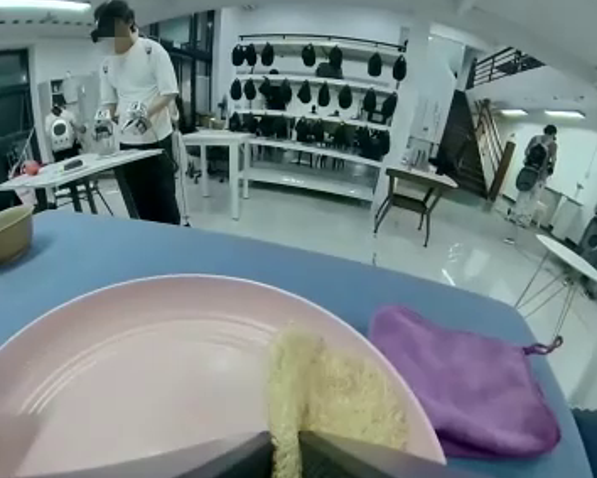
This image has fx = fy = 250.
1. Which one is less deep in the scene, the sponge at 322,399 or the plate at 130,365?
The sponge
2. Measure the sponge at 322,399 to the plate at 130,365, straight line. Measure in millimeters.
123 mm
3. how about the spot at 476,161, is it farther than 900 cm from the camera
No
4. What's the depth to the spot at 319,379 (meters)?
0.107 m
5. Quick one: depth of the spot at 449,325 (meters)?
0.202 m
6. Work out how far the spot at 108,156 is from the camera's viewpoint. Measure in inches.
47.4 in
